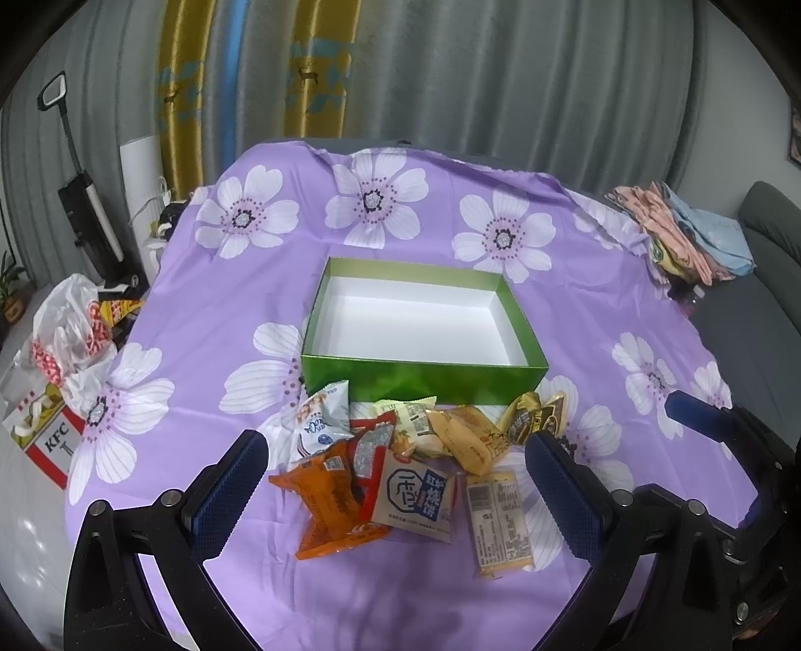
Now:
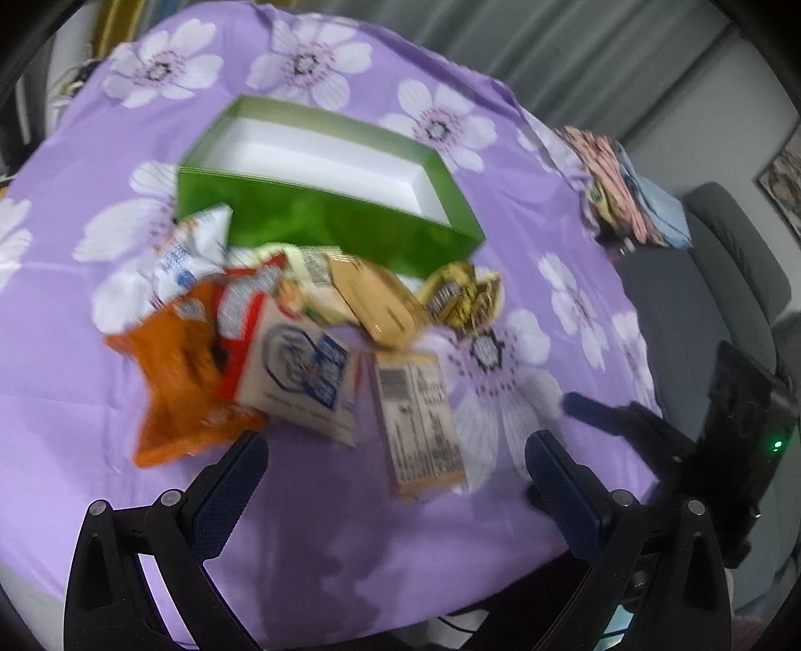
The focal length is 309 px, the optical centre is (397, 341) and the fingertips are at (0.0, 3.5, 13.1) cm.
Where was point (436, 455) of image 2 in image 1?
[509, 545]
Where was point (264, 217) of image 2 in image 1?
[373, 377]
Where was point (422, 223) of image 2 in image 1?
[496, 368]
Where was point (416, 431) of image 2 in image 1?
[495, 530]
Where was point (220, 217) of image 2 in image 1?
[341, 388]
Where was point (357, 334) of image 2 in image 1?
[452, 463]
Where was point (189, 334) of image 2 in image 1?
[336, 481]
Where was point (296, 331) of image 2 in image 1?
[408, 471]
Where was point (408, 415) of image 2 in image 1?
[489, 520]
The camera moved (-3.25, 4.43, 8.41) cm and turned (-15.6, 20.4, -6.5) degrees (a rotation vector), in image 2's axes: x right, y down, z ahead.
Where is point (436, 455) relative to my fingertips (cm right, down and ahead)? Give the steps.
Match in image 1: (509, 545)
Lens distortion: too large to triangulate
Estimated depth ≈ 19.3 cm
Right of the camera ≈ 2.6 cm
Down from the camera ≈ 7.5 cm
From the fingertips = (right, down, depth) - fingertips = (2.6, 7.5, 19.3) - (0.0, 3.5, 13.1) = (2.6, 4.0, 6.2) cm
Would closing now pinch that exact spot? no
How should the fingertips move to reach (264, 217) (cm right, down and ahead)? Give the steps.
Match in image 1: (373, 377)
Lens distortion: too large to triangulate
Estimated depth ≈ 20.6 cm
Right of the camera ≈ -10.2 cm
Down from the camera ≈ -9.5 cm
From the fingertips = (right, down, depth) - fingertips = (-10.2, -9.5, 20.6) - (0.0, 3.5, 13.1) = (-10.2, -13.0, 7.5) cm
Would closing now pinch that exact spot? no
